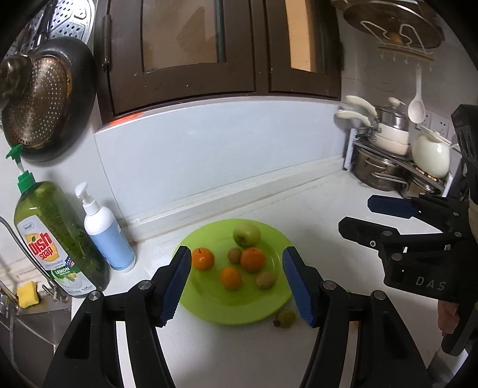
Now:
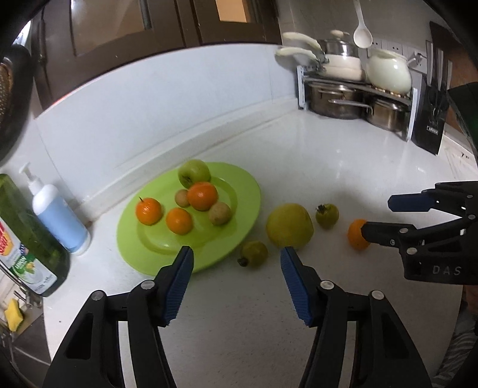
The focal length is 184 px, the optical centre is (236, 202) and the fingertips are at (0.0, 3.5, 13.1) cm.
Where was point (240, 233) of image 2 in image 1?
[278, 301]
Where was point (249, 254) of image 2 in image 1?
[282, 319]
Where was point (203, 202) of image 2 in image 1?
[252, 266]
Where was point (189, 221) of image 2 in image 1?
[238, 280]
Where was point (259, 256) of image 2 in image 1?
[289, 321]
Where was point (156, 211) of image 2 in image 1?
[210, 262]
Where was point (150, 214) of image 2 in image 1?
[204, 263]
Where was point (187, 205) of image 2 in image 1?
[237, 262]
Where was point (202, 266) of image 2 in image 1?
[242, 323]
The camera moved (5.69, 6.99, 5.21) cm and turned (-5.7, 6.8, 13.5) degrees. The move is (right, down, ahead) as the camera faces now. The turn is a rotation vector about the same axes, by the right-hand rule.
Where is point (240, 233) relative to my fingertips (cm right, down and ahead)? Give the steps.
Match in image 1: (278, 301)
Lens distortion: too large to triangulate
Depth by eye ≈ 20.2 cm
Right of the camera = (x - centre x) * depth / focal length = (240 - 236) * 20.2 / 184 = 0.4 cm
Down from the camera = (y - centre y) * depth / focal length = (233 - 202) * 20.2 / 184 = 3.4 cm
Offset = (right, down, depth) - fingertips = (0.4, 3.4, 20.2) - (0.0, 3.5, 13.1) = (0.4, -0.1, 7.1) cm
Is that point where the fingertips would close? no
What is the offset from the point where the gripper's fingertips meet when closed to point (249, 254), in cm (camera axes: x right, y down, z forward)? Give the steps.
Match in image 1: (282, 319)
Lens distortion: too large to triangulate
Depth by eye ≈ 17.6 cm
Right of the camera = (x - centre x) * depth / focal length = (249 - 236) * 17.6 / 184 = 1.2 cm
Down from the camera = (y - centre y) * depth / focal length = (254 - 202) * 17.6 / 184 = 5.0 cm
Offset = (right, down, depth) - fingertips = (1.2, 5.0, 17.6) - (0.0, 3.5, 13.1) = (1.2, 1.5, 4.5) cm
Is that point where the fingertips would close? no
